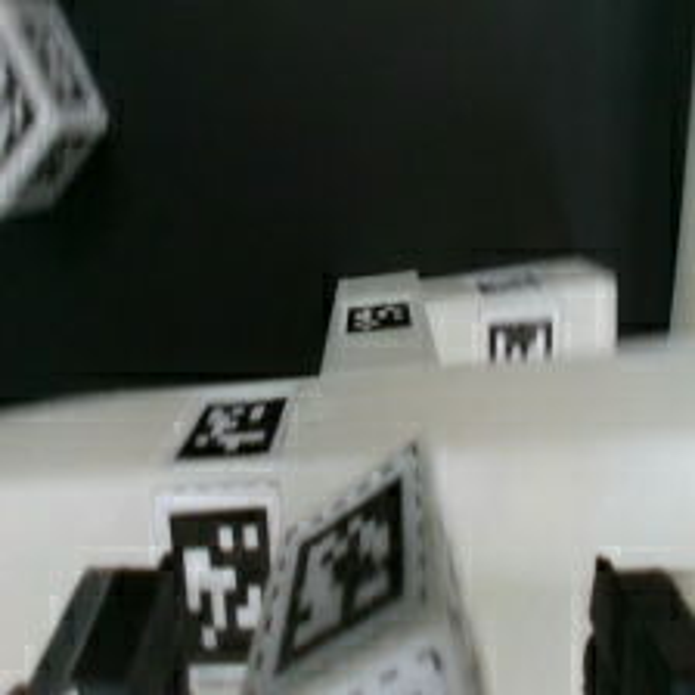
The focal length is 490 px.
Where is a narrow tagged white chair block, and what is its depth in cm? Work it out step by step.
Position in the image: (376, 321)
Edge pixels: (329, 326), (428, 317)
Apparent span = √((428 − 329)² + (326 − 317)²) = 99 px
Real span ≈ 3.1 cm
Depth = focal length × real span ÷ apparent span = 490 × 3.1 ÷ 99 = 15.3 cm
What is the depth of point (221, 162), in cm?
18.3
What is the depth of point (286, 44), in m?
0.176
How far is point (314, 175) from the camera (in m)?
0.182
